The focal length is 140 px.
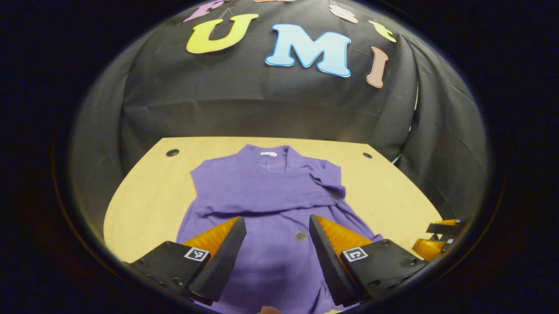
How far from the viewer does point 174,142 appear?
49.2cm

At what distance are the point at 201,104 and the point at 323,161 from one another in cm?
56.8

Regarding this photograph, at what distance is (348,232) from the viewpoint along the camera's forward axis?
0.098 metres

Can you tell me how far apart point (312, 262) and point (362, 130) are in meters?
0.750

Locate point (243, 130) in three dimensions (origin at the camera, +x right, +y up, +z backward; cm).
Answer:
(-16.7, 15.2, -60.5)

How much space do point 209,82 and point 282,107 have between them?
1.113 ft

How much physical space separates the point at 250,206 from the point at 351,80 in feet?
2.224

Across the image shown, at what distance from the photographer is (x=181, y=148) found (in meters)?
0.457

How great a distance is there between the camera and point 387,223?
10.17 inches

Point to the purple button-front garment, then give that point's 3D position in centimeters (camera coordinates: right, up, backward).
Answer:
(266, 209), at (-2.5, -10.8, -25.3)

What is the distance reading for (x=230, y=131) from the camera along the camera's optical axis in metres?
0.599

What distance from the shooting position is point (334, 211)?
28.1 cm

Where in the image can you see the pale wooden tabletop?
(148,187)

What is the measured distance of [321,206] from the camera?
0.296 metres

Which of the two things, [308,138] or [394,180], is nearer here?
[394,180]

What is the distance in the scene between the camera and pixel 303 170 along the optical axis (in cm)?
40.7

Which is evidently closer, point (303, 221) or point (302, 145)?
point (303, 221)

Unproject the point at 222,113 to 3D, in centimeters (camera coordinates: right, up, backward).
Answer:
(-24.8, 23.0, -54.0)

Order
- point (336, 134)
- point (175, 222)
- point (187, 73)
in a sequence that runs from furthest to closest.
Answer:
point (336, 134), point (187, 73), point (175, 222)
